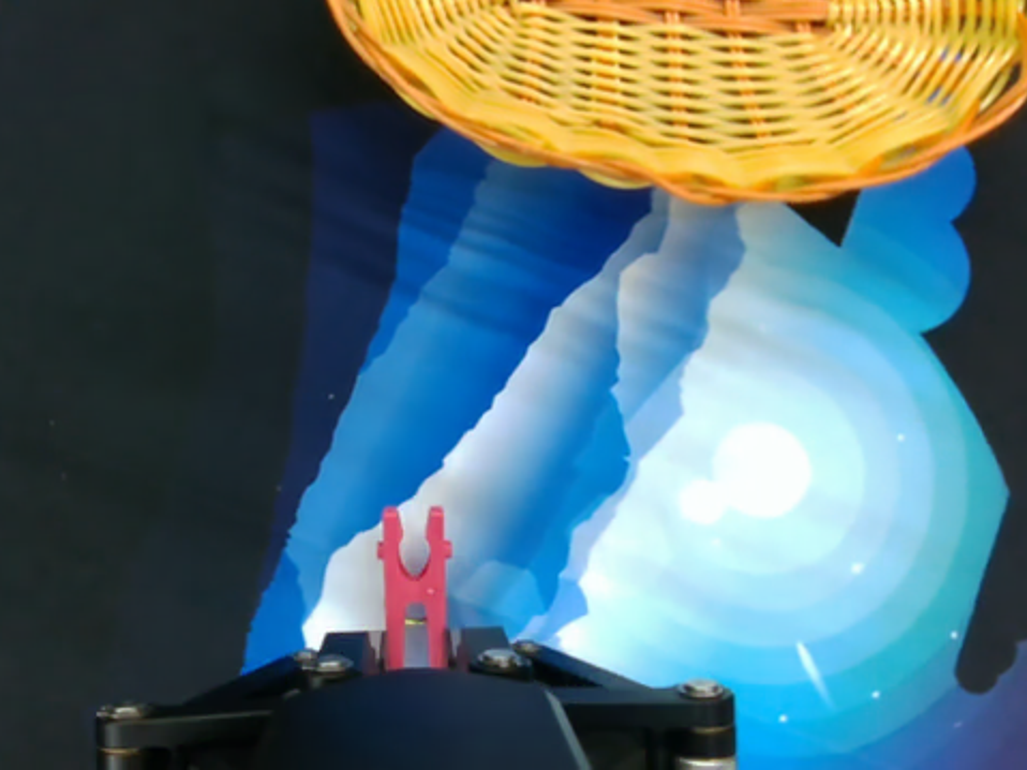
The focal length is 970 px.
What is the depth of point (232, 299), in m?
0.304
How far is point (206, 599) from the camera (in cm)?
29.3
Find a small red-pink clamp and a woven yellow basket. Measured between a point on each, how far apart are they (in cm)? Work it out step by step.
Small red-pink clamp: at (414, 575), depth ≈ 29.2 cm
Woven yellow basket: at (695, 95), depth ≈ 30.3 cm
Offset across the image ≈ 17.2 cm
Depth offset = 30.3 − 29.2 = 1.1 cm
Distance = √(offset across the image² + depth offset²) = √(17.2² + 1.1²) = 17.2 cm
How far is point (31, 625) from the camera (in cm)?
29.1
